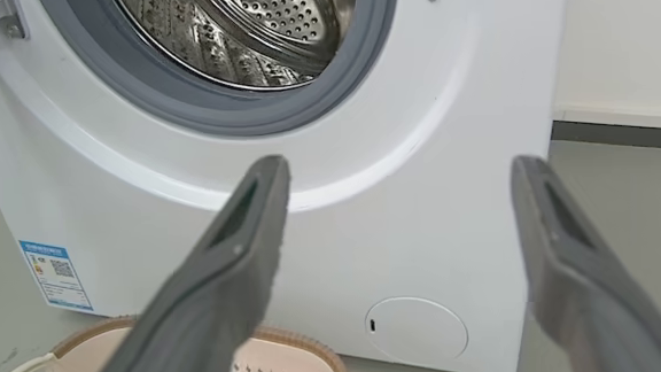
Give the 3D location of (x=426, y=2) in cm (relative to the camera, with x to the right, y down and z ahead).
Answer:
(7.5, -14.6, 43.6)

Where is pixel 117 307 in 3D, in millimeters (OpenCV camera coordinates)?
(-268, 150, 762)

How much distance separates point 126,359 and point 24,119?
2.028 ft

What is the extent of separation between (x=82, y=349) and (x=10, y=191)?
0.215 meters

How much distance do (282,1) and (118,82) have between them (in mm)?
370

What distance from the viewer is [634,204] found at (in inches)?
35.96

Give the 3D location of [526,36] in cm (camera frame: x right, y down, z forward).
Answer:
(14.5, -11.3, 40.7)

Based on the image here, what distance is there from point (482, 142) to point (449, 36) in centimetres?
9.5

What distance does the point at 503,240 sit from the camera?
52.8cm

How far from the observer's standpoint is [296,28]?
889 millimetres

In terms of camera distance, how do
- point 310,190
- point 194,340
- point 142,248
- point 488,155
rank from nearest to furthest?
point 194,340 < point 488,155 < point 310,190 < point 142,248

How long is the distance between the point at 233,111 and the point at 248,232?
0.475 metres

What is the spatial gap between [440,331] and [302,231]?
0.189 metres

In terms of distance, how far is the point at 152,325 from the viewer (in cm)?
7.9

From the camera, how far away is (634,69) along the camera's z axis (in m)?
0.965

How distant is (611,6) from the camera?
92.0 cm

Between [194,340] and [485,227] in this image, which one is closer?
[194,340]

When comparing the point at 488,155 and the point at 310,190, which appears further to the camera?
the point at 310,190

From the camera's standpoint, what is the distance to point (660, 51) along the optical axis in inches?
36.79

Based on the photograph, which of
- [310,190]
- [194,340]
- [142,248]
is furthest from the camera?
[142,248]

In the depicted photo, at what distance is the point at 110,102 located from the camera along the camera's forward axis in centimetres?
59.1

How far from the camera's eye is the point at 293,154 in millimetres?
558

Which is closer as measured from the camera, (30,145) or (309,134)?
(309,134)
